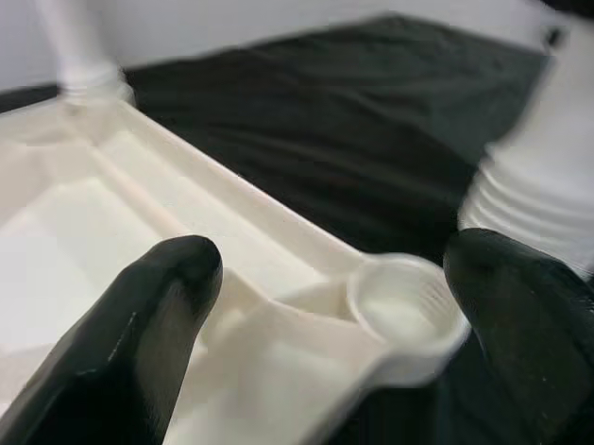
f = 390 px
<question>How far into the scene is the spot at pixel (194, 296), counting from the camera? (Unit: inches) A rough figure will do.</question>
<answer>About 3 inches from the camera.</answer>
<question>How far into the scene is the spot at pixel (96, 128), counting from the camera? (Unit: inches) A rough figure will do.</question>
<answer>About 14 inches from the camera.</answer>
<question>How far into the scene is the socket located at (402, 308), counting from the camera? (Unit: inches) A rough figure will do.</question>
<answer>About 8 inches from the camera.</answer>
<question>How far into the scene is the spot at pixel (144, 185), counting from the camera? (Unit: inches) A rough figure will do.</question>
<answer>About 12 inches from the camera.</answer>
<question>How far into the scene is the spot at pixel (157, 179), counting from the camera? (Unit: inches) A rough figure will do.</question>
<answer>About 12 inches from the camera.</answer>
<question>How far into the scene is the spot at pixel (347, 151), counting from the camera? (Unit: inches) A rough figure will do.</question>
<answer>About 15 inches from the camera.</answer>
